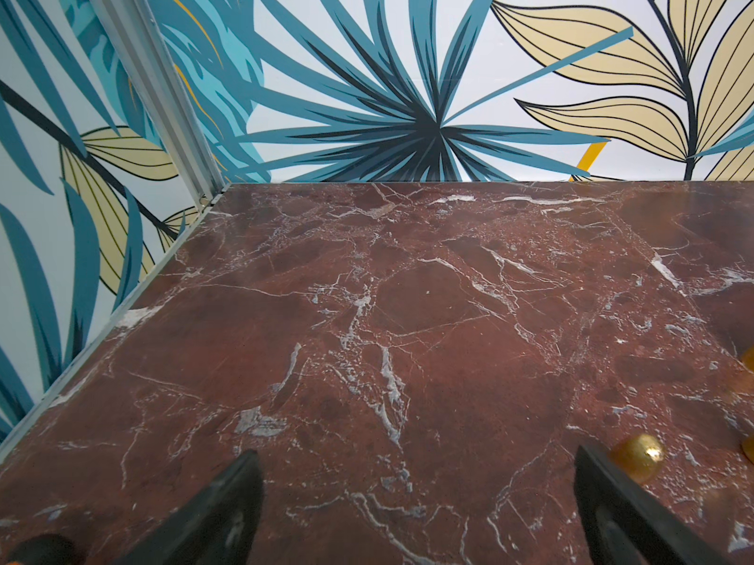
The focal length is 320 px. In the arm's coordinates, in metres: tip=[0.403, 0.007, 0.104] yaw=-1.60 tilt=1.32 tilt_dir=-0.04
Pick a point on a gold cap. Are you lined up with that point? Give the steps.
Gold cap: at (637, 454)
Spot straight below the gripper: (414, 540)
Error right in the picture: about 0.107 m
Error up in the picture: about 0.024 m
Picture right, in the arm's axes = (cos(yaw), sin(yaw)) = (cos(-1.60), sin(-1.60)) = (-0.029, -1.000)
Picture up, in the arm's axes = (-sin(yaw), cos(yaw)) = (1.000, -0.029)
Move = error right * picture right + error up * picture up = 0.107 * (-0.029, -1.000) + 0.024 * (1.000, -0.029) = (0.021, -0.108) m
New position = tip + move = (0.403, 0.007) + (0.021, -0.108) = (0.424, -0.101) m
Length of the move = sqrt(0.021^2 + (-0.108)^2) = 0.110 m
Lined up (within 0.02 m)? 0.110 >= 0.02, so no
